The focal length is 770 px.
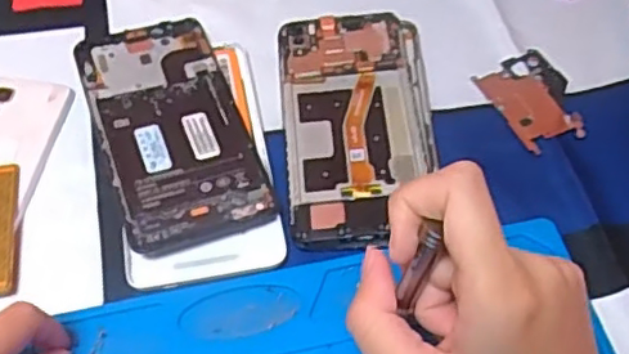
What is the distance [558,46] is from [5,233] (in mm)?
323

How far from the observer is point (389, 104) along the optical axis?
1.365 feet

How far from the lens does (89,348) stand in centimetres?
34.2

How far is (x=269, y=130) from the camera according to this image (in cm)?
41.5

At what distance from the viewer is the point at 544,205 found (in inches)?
15.19

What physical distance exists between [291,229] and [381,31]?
0.455 ft

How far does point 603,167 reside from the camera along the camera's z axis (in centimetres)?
39.6

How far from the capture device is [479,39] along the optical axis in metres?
0.458

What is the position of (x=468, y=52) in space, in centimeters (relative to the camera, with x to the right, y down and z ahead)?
(9.1, -7.3, 45.4)

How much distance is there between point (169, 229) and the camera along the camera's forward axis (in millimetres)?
363

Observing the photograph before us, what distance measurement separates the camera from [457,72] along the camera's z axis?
44.5 cm

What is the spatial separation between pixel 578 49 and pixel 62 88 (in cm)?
29.8

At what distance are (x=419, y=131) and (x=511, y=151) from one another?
0.163ft

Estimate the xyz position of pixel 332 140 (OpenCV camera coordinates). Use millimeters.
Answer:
(9, -19, 403)

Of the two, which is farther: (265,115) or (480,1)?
(480,1)

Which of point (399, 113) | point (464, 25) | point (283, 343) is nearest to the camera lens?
point (283, 343)

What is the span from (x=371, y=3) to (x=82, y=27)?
175 millimetres

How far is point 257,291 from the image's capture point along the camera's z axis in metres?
0.359

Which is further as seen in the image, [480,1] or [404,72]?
[480,1]

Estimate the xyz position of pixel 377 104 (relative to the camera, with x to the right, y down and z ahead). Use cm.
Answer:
(3.4, -3.9, 41.7)

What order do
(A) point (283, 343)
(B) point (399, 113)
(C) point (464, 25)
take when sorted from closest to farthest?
(A) point (283, 343) → (B) point (399, 113) → (C) point (464, 25)

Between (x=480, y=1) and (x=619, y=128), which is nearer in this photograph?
(x=619, y=128)

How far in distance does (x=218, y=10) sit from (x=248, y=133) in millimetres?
102
